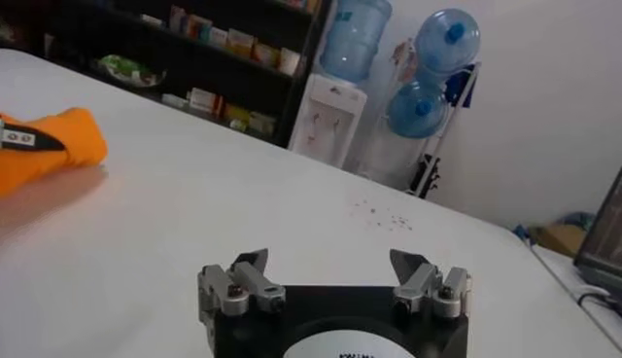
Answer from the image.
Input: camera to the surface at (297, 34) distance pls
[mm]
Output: 1789 millimeters.
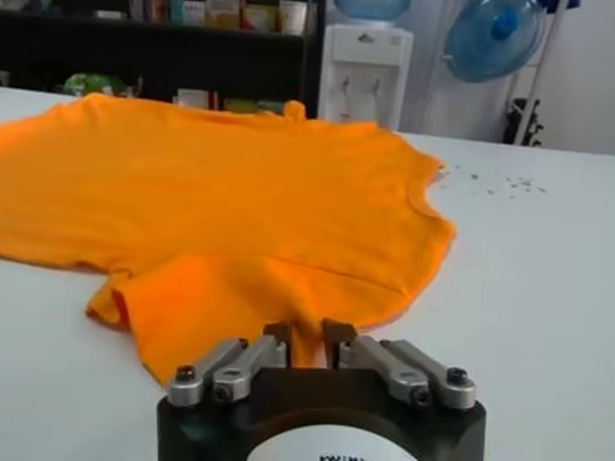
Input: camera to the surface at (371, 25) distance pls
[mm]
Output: 1411 millimeters.
